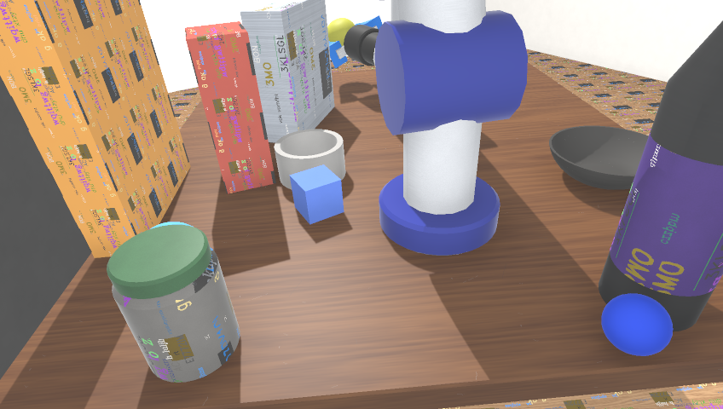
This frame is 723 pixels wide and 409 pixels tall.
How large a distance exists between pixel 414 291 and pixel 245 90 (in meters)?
0.303

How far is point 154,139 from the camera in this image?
1.703 ft

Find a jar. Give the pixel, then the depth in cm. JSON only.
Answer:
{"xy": [175, 302], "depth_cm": 28.4}

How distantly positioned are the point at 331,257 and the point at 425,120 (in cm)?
17.1

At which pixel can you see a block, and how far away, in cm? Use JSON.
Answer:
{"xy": [317, 193], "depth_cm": 48.1}

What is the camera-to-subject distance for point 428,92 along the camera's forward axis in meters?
0.350

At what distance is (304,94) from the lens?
2.207 feet

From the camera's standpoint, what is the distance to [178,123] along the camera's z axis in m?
2.674

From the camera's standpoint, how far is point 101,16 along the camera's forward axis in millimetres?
421

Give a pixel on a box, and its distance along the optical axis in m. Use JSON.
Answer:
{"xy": [291, 63], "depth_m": 0.616}

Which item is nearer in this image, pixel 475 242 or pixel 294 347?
pixel 294 347

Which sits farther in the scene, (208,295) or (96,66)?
(96,66)

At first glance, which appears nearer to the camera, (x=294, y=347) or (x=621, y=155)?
(x=294, y=347)

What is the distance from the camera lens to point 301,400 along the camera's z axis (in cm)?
31.4

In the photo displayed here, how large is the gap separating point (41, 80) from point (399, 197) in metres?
0.343

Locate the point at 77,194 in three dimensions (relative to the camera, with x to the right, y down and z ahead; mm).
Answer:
(-279, -10, 421)

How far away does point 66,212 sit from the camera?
76.2cm

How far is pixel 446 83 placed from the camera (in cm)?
35.1

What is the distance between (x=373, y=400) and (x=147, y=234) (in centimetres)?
20.7

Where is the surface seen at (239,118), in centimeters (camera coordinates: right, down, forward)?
(-14.8, -10.3, 51.8)
